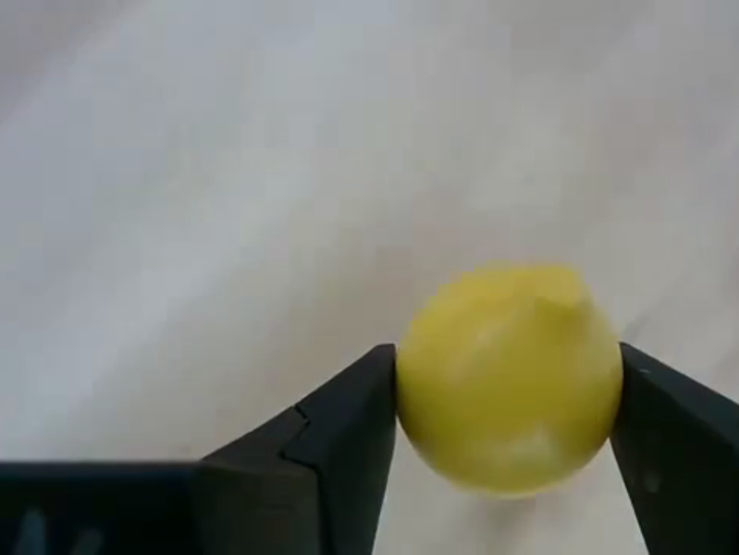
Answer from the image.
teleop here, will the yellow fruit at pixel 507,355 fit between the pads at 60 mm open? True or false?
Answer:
true
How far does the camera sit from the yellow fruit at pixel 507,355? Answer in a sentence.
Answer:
The yellow fruit at pixel 507,355 has a depth from the camera of 83 mm.
